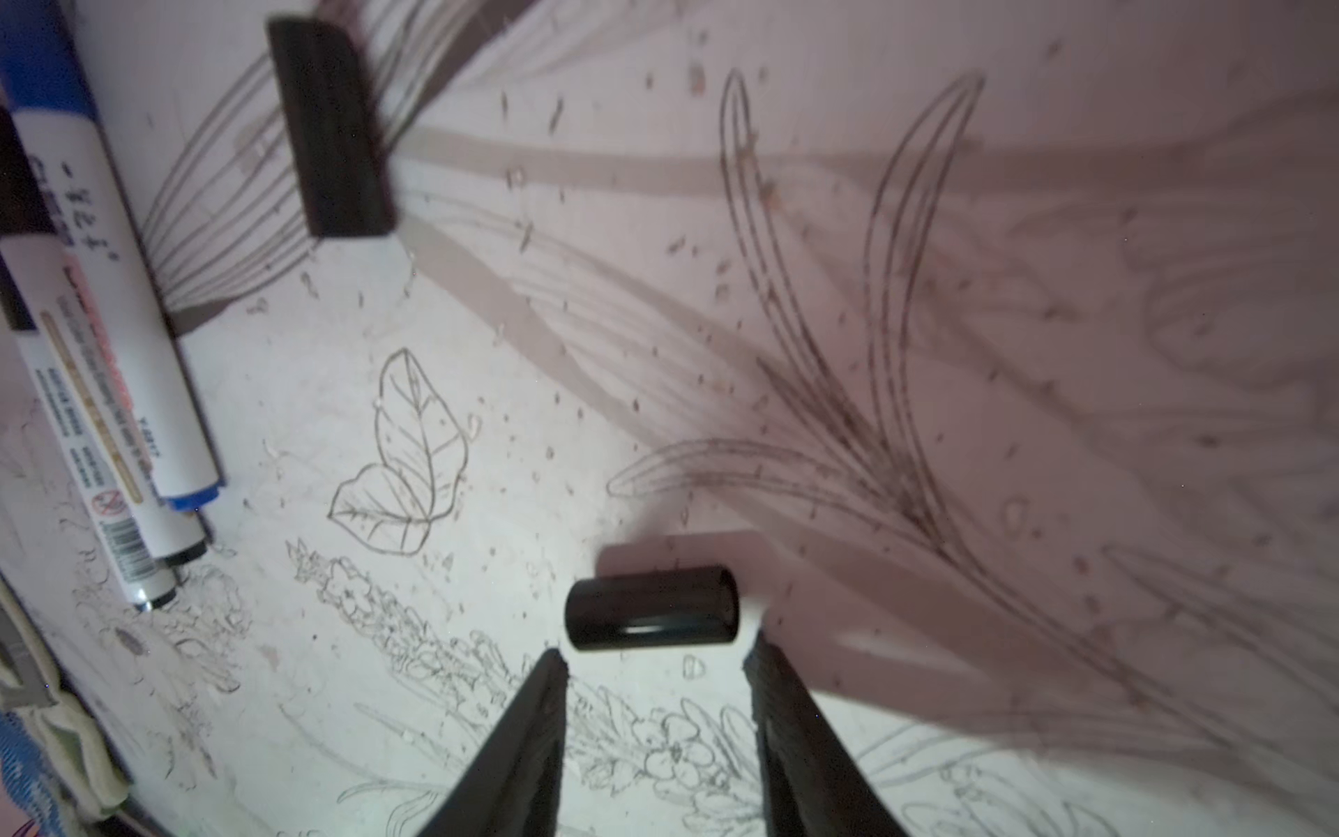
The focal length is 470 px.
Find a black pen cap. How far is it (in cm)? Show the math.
Location: (653, 607)
Edge pixels: (564, 618), (739, 602)
Size in pixels = sqrt((739 - 564)^2 + (618 - 602)^2) = 176 px
True size: about 3.6 cm
Depth = focal length * true size / size in pixels = 470 * 3.6 / 176 = 9.6 cm
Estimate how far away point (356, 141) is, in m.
0.088
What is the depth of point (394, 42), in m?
0.087
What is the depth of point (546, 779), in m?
0.081
